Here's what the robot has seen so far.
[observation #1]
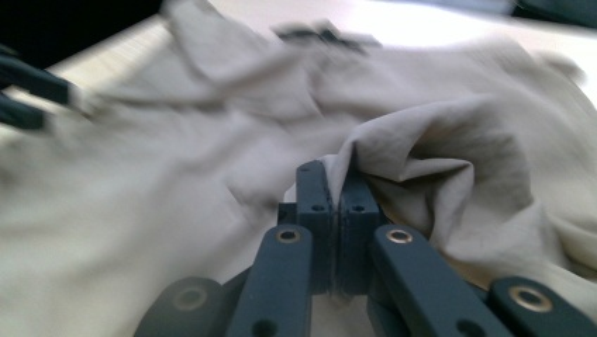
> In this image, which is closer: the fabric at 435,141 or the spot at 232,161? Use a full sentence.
Of the spot at 232,161 and the fabric at 435,141, the one nearer the lens is the fabric at 435,141.
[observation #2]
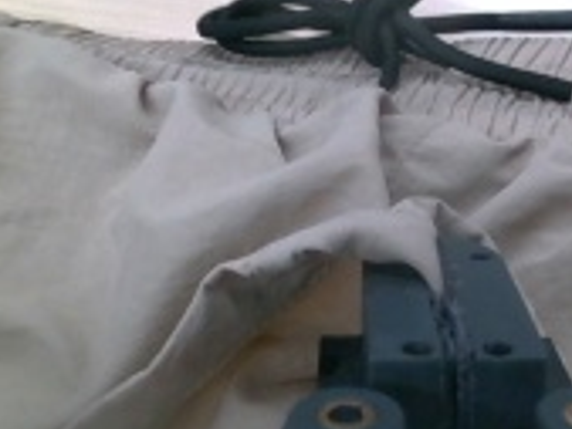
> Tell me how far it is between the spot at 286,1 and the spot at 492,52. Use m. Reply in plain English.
Straight-line distance, the spot at 286,1 to the spot at 492,52: 0.070 metres.
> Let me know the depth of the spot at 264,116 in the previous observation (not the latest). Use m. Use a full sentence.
Relative to the camera, the spot at 264,116 in the previous observation (not the latest) sits at a depth of 0.306 metres.
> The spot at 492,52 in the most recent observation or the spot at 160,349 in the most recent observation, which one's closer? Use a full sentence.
Of the spot at 160,349 in the most recent observation and the spot at 492,52 in the most recent observation, nearest the camera position is the spot at 160,349 in the most recent observation.
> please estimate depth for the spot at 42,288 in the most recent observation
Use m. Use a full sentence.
The distance between the lens and the spot at 42,288 in the most recent observation is 0.189 metres.
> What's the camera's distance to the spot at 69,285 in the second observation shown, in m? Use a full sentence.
Along the camera's viewing axis, the spot at 69,285 in the second observation shown is 0.188 metres out.
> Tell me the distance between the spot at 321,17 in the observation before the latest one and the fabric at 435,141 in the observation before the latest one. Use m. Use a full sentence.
The segment joining the spot at 321,17 in the observation before the latest one and the fabric at 435,141 in the observation before the latest one has a length of 0.374 metres.
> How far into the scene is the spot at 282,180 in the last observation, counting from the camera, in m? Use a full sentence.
The spot at 282,180 in the last observation has a depth from the camera of 0.164 metres.
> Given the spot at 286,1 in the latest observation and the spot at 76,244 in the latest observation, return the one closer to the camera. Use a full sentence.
Of the spot at 76,244 in the latest observation and the spot at 286,1 in the latest observation, the one nearer the lens is the spot at 76,244 in the latest observation.
